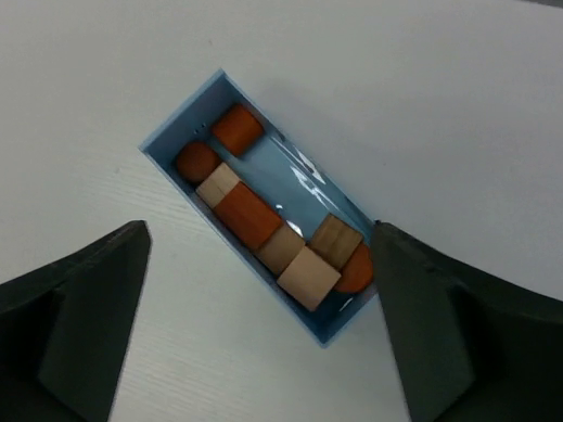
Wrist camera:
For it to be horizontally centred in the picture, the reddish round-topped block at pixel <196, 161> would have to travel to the right.
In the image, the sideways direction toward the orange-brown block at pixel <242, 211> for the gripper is left.
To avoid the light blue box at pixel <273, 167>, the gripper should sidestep left.
